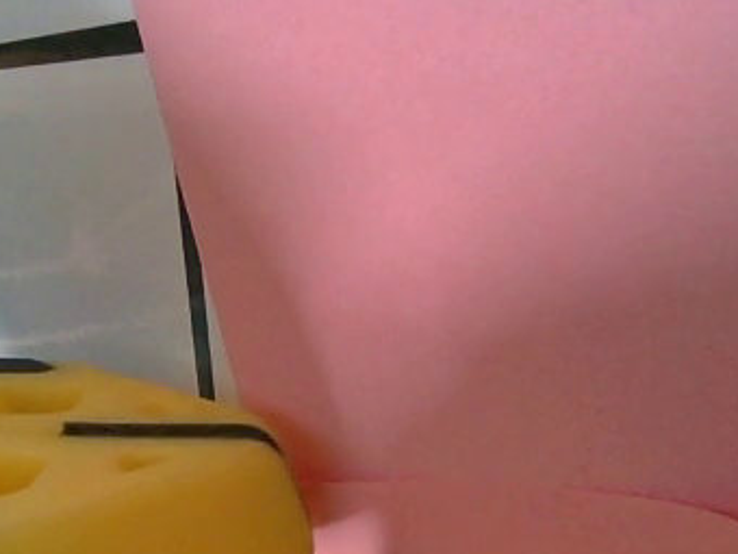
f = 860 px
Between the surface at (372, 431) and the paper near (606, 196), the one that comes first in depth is the paper near (606, 196).
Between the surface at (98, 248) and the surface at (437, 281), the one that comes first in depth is the surface at (437, 281).
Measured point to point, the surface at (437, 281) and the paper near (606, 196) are 2 centimeters apart.
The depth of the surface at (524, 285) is 7 centimeters.
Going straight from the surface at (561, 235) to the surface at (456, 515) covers 3 centimeters.
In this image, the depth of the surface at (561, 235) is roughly 7 centimeters.
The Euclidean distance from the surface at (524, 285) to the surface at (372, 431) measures 3 centimeters.
